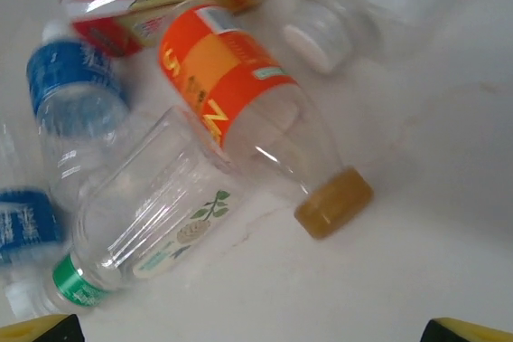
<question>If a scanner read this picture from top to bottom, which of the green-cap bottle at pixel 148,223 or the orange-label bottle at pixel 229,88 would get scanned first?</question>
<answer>the orange-label bottle</answer>
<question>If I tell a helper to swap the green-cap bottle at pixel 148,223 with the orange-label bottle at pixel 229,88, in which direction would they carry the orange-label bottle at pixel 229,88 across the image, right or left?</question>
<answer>left</answer>
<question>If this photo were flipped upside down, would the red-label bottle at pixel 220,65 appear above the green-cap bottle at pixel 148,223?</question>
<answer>no</answer>
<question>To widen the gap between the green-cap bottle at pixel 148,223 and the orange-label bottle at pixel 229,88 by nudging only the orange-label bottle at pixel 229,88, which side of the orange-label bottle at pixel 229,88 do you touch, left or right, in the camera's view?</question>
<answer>left</answer>
